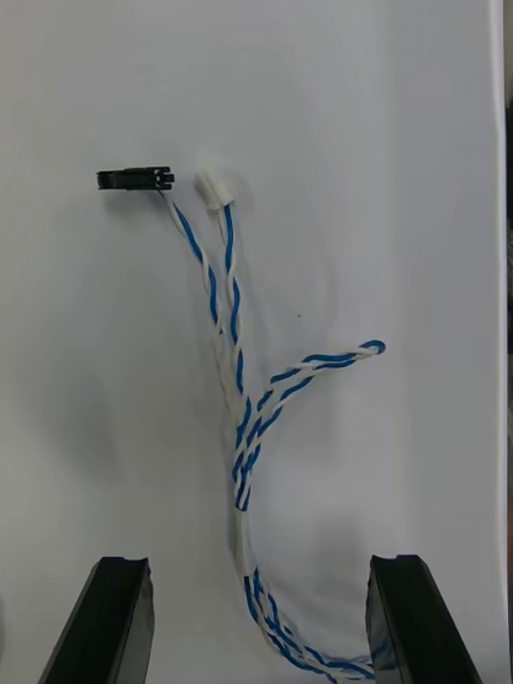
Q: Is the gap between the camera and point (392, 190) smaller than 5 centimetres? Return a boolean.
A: False
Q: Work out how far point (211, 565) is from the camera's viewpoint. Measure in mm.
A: 134 millimetres.
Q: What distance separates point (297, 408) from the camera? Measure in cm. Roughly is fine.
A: 12 centimetres.
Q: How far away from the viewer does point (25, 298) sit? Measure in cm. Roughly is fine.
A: 11 centimetres.
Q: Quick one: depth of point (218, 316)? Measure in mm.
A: 111 millimetres.
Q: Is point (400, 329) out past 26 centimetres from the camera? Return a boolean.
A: False
